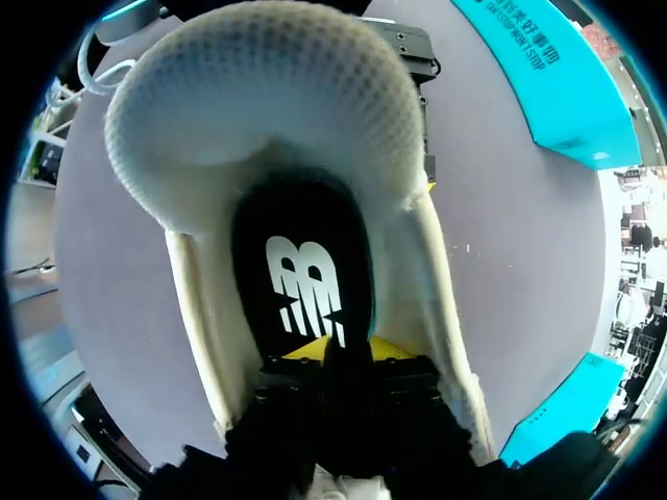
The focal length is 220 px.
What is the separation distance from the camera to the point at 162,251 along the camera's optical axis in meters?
0.114

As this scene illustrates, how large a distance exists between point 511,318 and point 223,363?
224 millimetres

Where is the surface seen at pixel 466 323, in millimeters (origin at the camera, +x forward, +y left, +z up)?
(151, -94, -54)

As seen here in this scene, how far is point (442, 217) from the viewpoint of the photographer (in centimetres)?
14.1

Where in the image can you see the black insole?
(303,271)

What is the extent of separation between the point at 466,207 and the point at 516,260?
0.250 feet

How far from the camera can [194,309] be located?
70 mm

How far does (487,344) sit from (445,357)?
0.126 m

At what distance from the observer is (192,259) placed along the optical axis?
7.1 centimetres

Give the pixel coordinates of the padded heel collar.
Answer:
(262, 103)

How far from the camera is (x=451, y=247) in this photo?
0.144m

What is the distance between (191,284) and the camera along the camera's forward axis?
0.231 feet

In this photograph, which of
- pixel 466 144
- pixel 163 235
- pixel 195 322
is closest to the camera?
pixel 195 322

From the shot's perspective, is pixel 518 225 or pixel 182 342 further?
pixel 518 225

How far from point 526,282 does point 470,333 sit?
0.082 metres

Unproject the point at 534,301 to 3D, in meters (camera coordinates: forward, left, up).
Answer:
(0.165, -0.193, -0.048)

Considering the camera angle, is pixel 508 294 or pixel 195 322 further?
pixel 508 294

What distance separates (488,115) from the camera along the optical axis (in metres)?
0.142

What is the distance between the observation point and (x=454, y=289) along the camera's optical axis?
14.7 centimetres
